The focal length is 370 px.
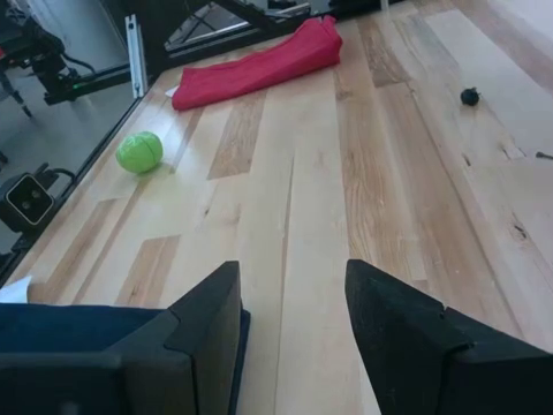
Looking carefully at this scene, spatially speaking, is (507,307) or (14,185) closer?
(507,307)

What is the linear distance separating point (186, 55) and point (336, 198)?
531 millimetres

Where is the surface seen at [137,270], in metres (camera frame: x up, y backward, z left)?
(-0.051, -0.298, 0.113)

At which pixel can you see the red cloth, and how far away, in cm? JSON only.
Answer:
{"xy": [257, 63], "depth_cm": 54.3}

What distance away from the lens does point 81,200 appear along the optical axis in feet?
1.363

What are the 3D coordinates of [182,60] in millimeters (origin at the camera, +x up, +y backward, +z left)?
(277, -698, 178)

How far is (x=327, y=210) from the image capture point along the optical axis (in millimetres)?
289

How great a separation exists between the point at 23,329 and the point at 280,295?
0.188 meters

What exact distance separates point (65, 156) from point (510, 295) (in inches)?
21.75

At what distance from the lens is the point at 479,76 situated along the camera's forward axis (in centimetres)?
37.3

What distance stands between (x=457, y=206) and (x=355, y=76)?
0.253 m

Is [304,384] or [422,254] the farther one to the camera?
[422,254]

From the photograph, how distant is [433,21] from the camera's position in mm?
510

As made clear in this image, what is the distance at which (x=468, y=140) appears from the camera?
0.306 meters

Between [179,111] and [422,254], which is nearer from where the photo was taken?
[422,254]

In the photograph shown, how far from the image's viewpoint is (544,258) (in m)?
0.211

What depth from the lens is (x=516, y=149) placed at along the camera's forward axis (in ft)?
0.926

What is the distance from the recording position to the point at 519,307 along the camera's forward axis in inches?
7.68
